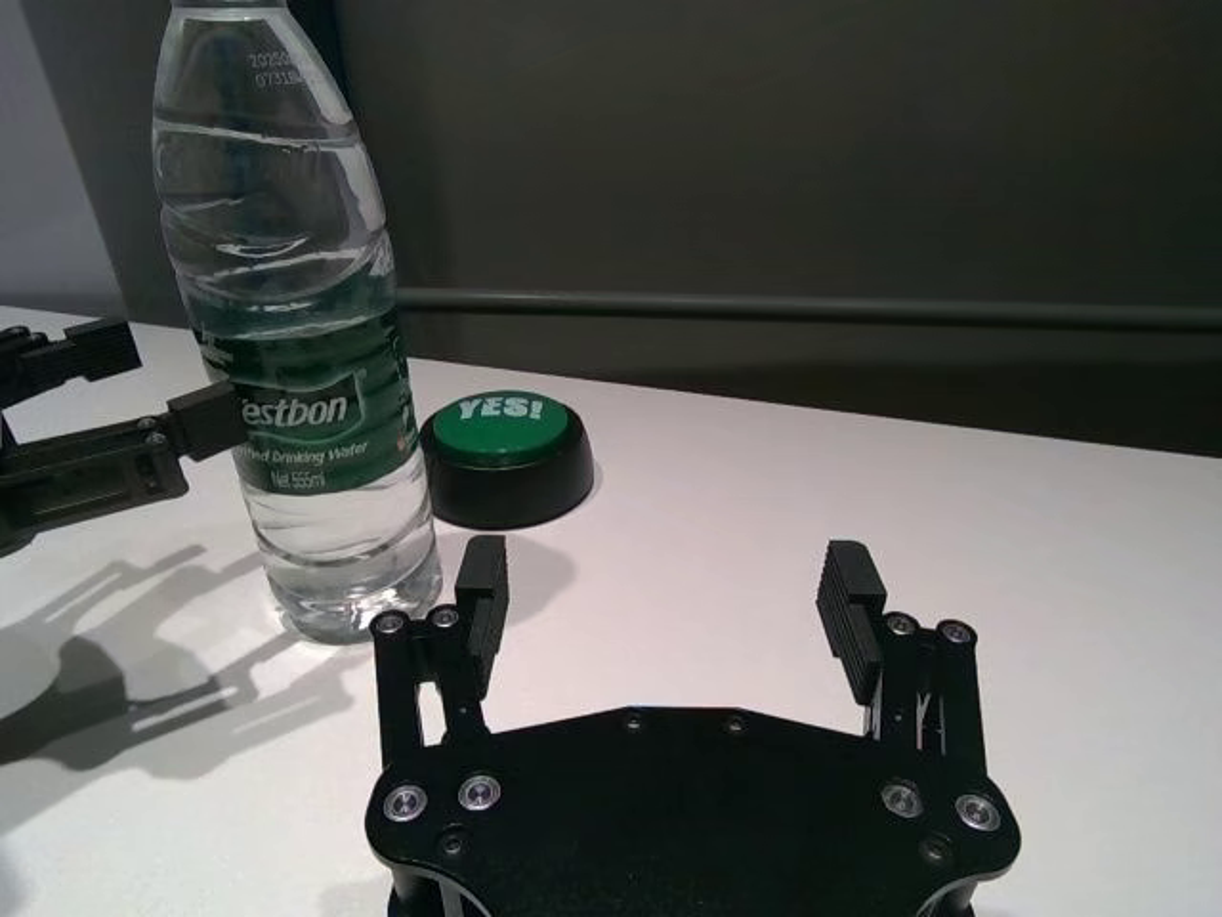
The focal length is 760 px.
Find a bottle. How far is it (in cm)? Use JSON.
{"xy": [273, 220], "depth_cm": 20.2}
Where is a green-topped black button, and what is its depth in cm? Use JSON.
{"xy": [506, 453], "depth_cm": 33.9}
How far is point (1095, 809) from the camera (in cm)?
22.2
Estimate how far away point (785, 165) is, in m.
0.803
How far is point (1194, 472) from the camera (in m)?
0.384
